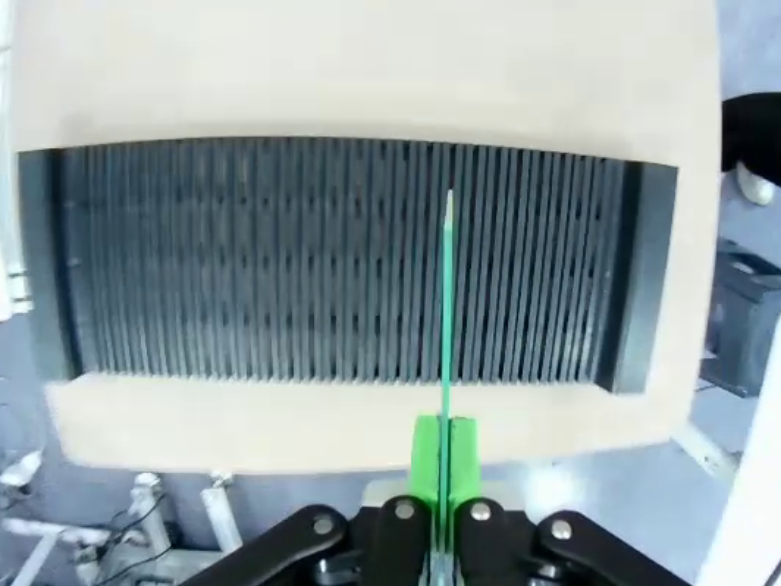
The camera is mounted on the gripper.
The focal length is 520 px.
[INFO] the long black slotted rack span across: 6.9 inches
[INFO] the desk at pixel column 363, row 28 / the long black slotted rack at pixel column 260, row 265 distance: 7.2 inches
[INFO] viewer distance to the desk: 13.2 inches
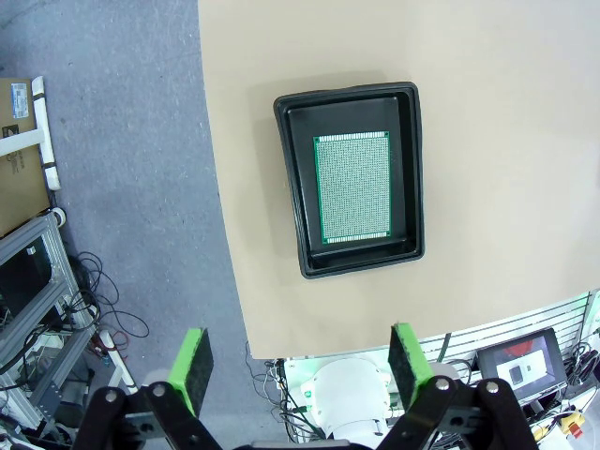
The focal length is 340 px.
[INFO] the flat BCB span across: 3.1 inches
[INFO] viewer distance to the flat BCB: 14.0 inches
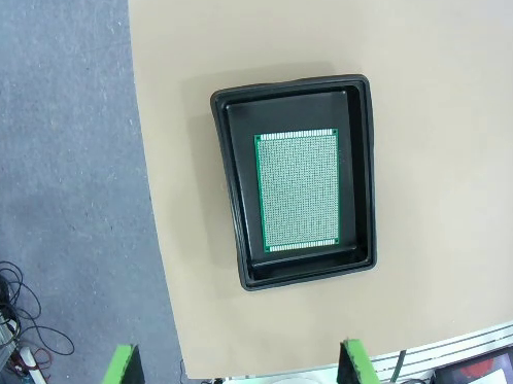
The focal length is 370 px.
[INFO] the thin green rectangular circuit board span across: 3.1 inches
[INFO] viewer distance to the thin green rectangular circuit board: 14.0 inches
